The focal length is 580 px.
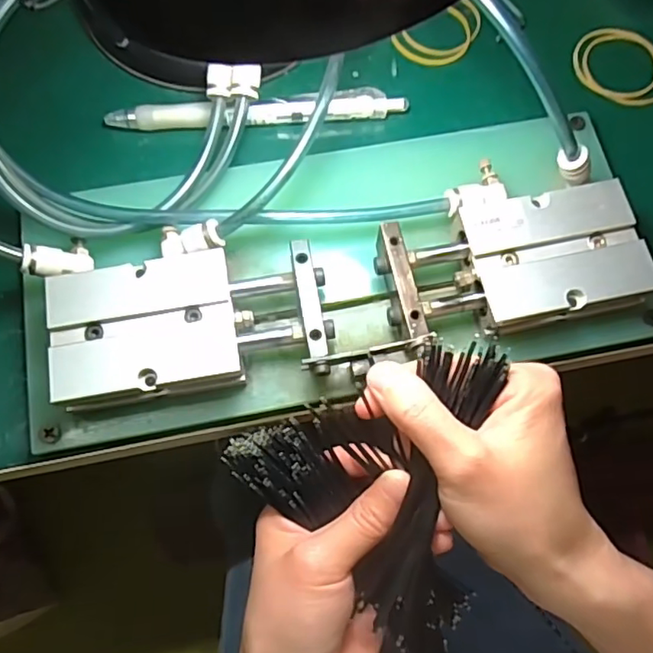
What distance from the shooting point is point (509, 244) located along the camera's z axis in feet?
0.818

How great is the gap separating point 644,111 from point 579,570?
0.780 ft

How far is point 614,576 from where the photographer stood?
0.695ft

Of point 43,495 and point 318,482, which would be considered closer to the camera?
point 318,482

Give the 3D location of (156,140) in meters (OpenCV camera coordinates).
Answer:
(-0.086, -0.094, 0.300)

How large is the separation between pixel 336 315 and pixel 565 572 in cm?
13.7

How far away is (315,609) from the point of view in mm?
218

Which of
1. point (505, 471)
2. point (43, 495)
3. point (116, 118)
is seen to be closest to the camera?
point (505, 471)

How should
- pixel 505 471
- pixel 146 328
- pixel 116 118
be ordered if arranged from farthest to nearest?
pixel 116 118, pixel 146 328, pixel 505 471

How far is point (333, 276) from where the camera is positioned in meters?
0.278

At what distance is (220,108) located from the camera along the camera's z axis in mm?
273

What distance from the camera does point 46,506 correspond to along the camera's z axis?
3.122 ft

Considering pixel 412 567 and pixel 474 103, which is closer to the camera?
pixel 412 567

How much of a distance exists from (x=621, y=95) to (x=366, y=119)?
0.445 feet

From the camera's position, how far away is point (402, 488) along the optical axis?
8.81 inches

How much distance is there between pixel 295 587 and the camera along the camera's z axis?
21.8 cm

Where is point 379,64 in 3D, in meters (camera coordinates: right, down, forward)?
(0.029, -0.139, 0.316)

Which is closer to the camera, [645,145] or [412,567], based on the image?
[412,567]

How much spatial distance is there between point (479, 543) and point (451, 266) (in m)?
0.120

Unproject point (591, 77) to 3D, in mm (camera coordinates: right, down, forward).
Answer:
(142, -132, 315)

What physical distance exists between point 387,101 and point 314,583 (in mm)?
228

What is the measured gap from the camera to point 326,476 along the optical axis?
24.6 centimetres

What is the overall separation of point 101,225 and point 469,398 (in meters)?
0.173
